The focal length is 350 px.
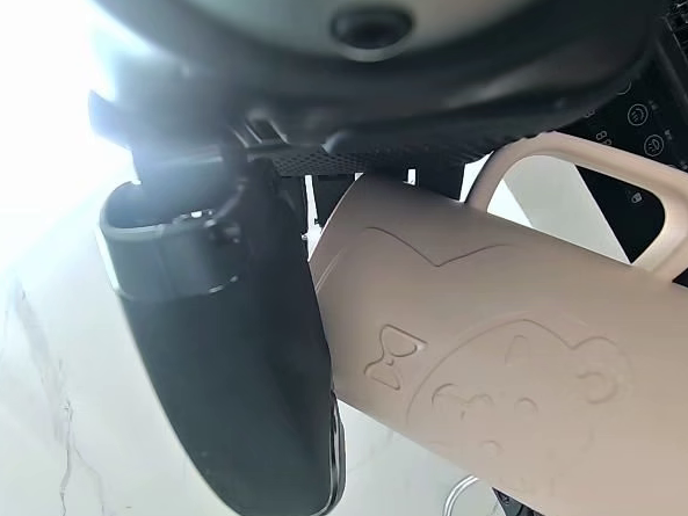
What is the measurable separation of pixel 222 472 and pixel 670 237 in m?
0.12

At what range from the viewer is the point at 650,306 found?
0.08 metres

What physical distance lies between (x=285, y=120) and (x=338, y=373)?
64 mm

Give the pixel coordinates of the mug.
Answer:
[489,348]

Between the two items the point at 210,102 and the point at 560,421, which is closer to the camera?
the point at 210,102

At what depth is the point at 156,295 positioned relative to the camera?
62 mm

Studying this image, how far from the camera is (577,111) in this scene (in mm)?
55

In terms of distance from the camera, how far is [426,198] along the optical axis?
0.09 m

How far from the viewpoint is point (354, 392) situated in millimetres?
91

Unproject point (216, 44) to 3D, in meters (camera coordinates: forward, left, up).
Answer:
(0.048, 0.017, 0.029)

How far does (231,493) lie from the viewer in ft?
0.27

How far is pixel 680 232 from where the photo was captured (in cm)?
8.9

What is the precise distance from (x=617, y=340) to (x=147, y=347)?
0.10m

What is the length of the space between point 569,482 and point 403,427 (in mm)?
39

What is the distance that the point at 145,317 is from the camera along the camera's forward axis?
64mm

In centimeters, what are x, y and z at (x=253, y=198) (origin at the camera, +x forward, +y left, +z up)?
(6.2, 1.6, 1.0)

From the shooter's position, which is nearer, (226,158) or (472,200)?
(226,158)
